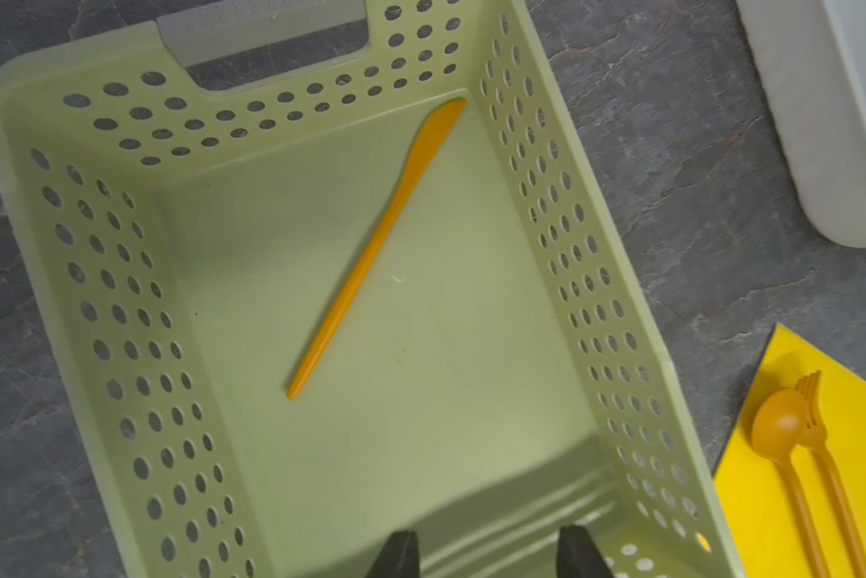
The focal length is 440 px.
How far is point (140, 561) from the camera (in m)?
0.148
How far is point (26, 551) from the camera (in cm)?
21.5
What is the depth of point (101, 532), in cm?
22.1
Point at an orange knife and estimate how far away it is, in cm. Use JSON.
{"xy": [374, 249], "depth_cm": 24.8}
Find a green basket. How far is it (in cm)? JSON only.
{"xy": [123, 329], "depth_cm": 18.1}
